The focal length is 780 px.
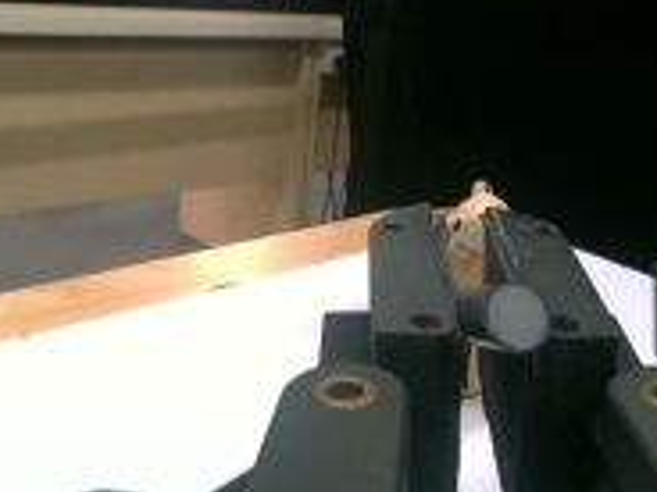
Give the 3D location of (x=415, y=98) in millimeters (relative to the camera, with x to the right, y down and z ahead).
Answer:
(180, -300, 1574)

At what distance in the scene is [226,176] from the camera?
190.8 cm

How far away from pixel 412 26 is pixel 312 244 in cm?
101.9

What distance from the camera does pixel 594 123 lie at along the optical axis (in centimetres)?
116.9

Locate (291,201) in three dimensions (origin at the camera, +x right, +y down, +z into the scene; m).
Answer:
(-0.094, -0.116, 2.047)

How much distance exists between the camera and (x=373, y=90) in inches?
62.30

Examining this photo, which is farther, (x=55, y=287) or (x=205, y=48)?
(x=205, y=48)

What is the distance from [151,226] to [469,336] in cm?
248.5

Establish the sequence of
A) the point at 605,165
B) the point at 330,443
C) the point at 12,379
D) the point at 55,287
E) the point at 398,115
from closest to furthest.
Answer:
1. the point at 330,443
2. the point at 12,379
3. the point at 55,287
4. the point at 605,165
5. the point at 398,115

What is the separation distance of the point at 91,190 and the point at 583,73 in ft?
3.430

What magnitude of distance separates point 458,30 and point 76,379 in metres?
1.241

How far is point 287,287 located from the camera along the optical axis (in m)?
0.490

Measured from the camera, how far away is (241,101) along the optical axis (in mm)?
1853

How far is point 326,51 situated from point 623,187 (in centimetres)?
100.0

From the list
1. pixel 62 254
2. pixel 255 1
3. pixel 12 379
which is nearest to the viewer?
pixel 12 379

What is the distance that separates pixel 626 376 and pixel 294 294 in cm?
41.2

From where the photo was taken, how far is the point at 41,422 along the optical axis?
34.0 centimetres

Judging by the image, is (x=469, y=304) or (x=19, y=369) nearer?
(x=469, y=304)

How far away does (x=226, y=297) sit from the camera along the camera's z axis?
0.470m

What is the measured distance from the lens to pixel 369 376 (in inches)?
3.00

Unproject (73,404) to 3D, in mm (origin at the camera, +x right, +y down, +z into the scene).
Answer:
(-114, 72, 355)

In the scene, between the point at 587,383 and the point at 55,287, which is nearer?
the point at 587,383

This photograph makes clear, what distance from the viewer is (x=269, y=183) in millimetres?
1994
